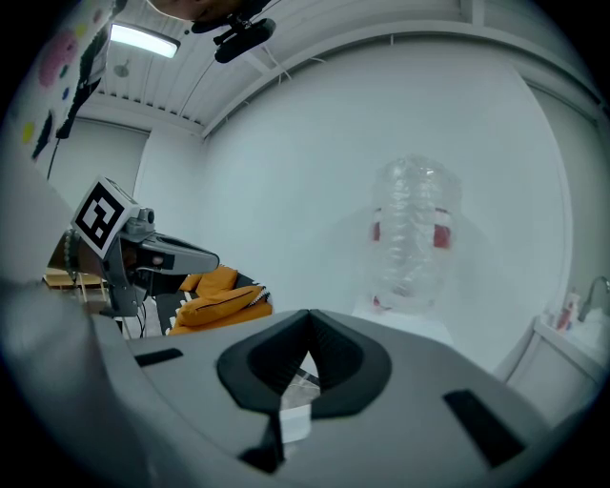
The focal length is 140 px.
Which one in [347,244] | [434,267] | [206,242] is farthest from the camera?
[206,242]

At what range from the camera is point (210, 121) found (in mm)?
1707

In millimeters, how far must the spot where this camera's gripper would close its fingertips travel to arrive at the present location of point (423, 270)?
365

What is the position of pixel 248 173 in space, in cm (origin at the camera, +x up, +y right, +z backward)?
(58.2, -54.5, -116.6)

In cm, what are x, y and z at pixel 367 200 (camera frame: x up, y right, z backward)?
(18.4, 27.9, -65.1)

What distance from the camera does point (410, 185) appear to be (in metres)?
0.330

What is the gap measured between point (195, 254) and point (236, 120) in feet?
7.190

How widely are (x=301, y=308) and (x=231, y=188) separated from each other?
129.9cm

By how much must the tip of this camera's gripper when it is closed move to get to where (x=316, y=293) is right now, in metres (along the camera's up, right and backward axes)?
(-0.254, 0.051, -0.674)

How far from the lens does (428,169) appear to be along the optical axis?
303 mm

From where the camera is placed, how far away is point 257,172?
3.588ft

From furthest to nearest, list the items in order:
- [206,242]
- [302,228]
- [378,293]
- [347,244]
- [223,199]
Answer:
[206,242] → [223,199] → [302,228] → [347,244] → [378,293]

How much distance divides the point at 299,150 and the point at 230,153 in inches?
42.39

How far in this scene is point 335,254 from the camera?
732mm

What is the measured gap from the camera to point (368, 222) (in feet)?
2.120

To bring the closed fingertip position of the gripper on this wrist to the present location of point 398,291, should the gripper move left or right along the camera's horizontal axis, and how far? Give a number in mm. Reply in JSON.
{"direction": "right", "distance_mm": 257}

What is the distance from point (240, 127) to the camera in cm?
135.4

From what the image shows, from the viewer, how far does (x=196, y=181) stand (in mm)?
1844

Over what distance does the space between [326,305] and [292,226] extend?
508mm

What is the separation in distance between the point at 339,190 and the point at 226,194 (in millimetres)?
1227

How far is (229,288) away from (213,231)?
2.628ft

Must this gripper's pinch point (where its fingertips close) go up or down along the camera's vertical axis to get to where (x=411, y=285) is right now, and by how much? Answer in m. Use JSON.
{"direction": "down", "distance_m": 0.073}

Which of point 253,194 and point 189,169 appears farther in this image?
point 189,169

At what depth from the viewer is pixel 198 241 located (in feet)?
5.790

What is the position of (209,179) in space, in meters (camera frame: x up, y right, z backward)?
(0.824, -1.390, -1.680)

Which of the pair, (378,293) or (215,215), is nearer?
(378,293)

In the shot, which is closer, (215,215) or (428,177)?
(428,177)
